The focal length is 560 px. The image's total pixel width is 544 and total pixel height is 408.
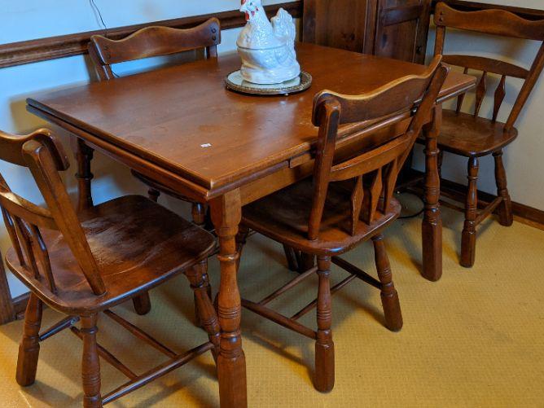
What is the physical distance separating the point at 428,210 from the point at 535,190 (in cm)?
73

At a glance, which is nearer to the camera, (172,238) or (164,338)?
(172,238)

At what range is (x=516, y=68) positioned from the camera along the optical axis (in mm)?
2262

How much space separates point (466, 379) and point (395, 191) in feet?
3.23

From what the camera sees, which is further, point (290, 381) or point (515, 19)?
point (515, 19)

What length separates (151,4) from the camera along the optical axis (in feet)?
6.49

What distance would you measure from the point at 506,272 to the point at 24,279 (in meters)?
1.73

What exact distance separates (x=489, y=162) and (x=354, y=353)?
1.24m

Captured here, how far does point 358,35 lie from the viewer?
2256 mm

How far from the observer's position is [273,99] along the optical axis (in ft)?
5.33

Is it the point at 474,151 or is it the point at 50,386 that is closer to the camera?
the point at 50,386

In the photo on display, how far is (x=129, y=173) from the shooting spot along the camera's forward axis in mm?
2094

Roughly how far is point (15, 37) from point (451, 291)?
171cm

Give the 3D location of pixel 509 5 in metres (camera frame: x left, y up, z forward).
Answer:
(-0.98, 0.82, 2.35)

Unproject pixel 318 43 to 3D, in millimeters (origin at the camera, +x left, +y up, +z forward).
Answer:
(-200, 688, 2427)

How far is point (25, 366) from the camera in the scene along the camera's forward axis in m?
1.63

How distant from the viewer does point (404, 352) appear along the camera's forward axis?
71.5 inches

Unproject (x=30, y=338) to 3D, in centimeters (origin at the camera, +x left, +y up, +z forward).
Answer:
(68, -38, 158)

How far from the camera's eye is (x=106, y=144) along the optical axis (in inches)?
54.4

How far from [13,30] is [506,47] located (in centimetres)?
190

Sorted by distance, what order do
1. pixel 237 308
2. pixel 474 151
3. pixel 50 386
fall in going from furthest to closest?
pixel 474 151
pixel 50 386
pixel 237 308

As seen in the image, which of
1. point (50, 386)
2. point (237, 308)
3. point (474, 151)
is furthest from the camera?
point (474, 151)

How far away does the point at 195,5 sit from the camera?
2.10 m
